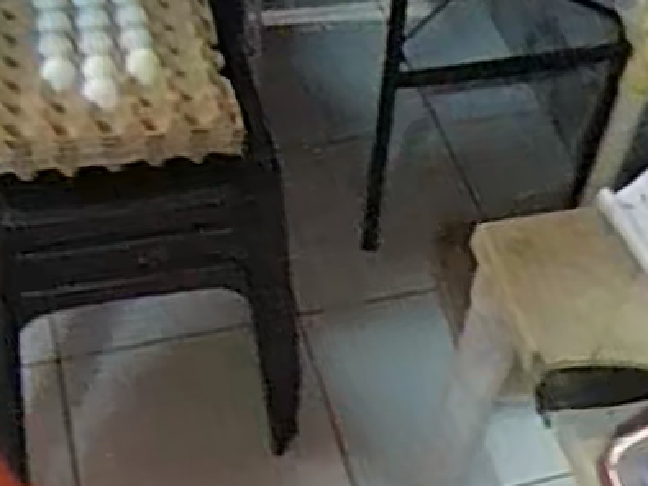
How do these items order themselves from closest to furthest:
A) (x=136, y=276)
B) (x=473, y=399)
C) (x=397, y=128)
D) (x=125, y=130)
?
1. (x=125, y=130)
2. (x=136, y=276)
3. (x=473, y=399)
4. (x=397, y=128)

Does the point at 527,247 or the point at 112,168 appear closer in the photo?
the point at 527,247

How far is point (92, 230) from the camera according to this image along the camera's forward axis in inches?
49.06

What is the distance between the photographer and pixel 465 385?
159.6 cm

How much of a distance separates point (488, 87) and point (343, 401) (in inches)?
27.50

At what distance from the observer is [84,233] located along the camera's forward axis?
125.1 centimetres

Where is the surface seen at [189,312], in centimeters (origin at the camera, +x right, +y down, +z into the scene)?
(-21.1, 11.0, 168.8)

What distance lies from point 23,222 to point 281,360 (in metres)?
0.55

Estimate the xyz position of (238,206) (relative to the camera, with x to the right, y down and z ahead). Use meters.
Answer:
(-0.098, -0.042, 1.234)

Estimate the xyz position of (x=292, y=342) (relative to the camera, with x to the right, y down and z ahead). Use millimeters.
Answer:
(-49, 155, 1671)

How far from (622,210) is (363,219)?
92.0cm

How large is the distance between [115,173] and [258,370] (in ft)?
1.76

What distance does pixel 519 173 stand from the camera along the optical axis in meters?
2.04

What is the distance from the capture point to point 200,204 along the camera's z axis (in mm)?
1230

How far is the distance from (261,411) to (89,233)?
1.585ft

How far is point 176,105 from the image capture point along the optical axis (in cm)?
121.7

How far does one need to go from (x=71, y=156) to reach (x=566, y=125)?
109.5 cm

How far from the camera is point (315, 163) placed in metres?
1.89

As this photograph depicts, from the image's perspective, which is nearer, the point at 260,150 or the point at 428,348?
the point at 260,150

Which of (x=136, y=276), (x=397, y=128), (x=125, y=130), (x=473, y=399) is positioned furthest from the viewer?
(x=397, y=128)

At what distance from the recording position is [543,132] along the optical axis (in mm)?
2008

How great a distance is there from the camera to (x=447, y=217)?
2.03m

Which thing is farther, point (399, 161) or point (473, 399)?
point (399, 161)
